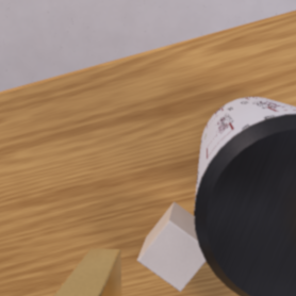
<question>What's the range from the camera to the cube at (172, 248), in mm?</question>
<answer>Around 205 mm.</answer>
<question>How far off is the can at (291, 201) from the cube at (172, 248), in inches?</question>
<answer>Around 4.6 in.</answer>
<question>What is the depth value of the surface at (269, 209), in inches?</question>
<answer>Around 3.9 in.</answer>
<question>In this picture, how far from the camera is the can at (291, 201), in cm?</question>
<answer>Around 9.9 cm.</answer>
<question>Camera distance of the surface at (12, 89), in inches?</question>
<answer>Around 9.4 in.</answer>
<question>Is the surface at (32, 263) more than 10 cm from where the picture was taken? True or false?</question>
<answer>True.</answer>
